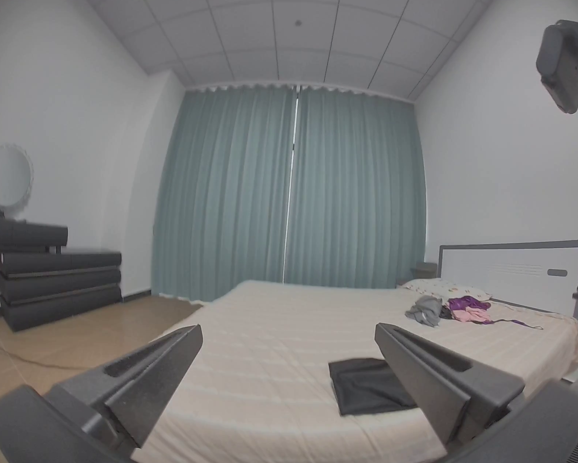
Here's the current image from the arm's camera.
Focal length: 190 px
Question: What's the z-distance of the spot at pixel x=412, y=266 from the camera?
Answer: It's about 6.5 feet away.

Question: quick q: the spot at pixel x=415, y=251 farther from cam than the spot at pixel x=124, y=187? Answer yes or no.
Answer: yes

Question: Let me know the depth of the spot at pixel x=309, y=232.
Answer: Somewhere near 6.6 feet.

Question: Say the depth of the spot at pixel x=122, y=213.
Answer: I'd say 5.2 feet.

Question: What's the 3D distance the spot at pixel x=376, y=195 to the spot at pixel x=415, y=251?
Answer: I'd say 2.7 feet.

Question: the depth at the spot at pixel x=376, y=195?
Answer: Its depth is about 6.7 feet.

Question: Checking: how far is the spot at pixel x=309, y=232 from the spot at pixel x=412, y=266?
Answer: I get 4.3 feet.

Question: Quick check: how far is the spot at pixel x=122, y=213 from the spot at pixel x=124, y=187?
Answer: I get 0.9 feet.

